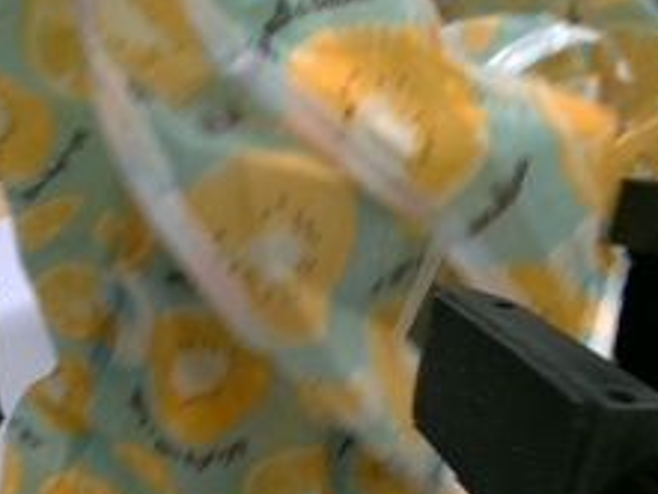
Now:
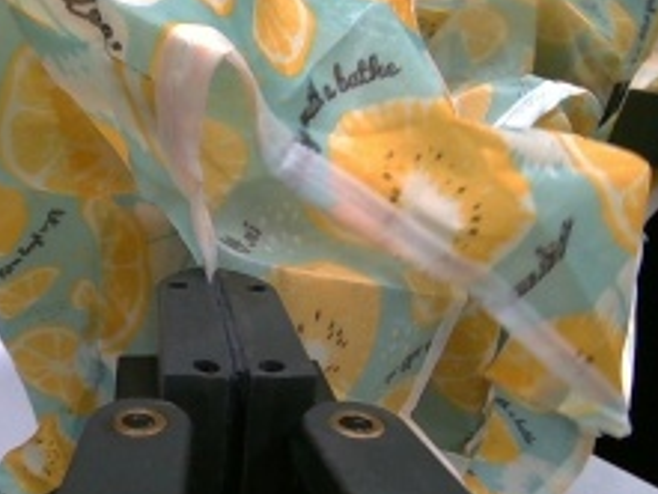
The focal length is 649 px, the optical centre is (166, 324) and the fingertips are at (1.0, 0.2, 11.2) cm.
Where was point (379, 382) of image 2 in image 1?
[365, 290]
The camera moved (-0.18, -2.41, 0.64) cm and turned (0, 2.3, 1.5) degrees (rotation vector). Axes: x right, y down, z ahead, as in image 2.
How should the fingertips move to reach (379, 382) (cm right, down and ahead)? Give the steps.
In image 1: (365, 290)
Lens distortion: small
Corrected for the turn = (365, 290) rotated by (0, -2.3, -1.5) degrees = (336, 286)
Parallax in y = 286 − 382 = -96 px
Pixels from centre = 286 − 324 = -38 px
Depth = (focal length × move down − pixels from centre × move ahead) ÷ parallax = (649 × (-2.41) − (-38) × 0.64) ÷ (-96) = (-1564.09 − (-24.32)) ÷ (-96) = -1539.77 ÷ (-96) = 16.0 cm
Right of the camera = (x − centre x) × depth ÷ focal length = (379 − 166) × 16.0 ÷ 649 = 5.3 cm
Down from the camera = (y − centre y) × depth ÷ focal length = (382 − 324) × 16.0 ÷ 649 = 1.4 cm
From the fingertips = (right, down, depth) − fingertips = (5.3, 1.4, 16.0) − (1.0, 0.2, 11.2) = (4.3, 1.2, 4.8) cm
Would the fingertips close on that exact spot? no
